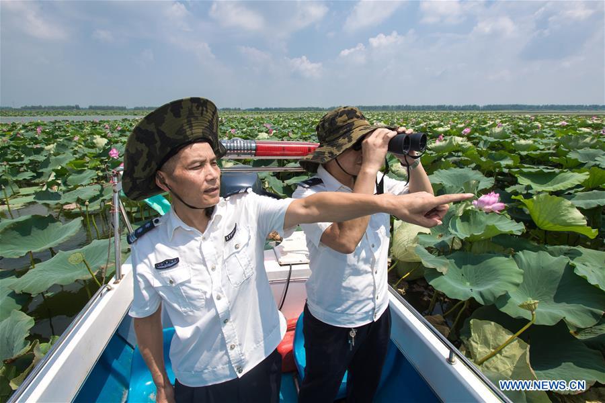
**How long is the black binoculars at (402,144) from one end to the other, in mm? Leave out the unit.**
199

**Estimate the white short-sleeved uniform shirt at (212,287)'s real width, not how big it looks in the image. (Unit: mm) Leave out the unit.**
489

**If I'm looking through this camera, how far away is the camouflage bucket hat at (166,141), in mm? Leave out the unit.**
895

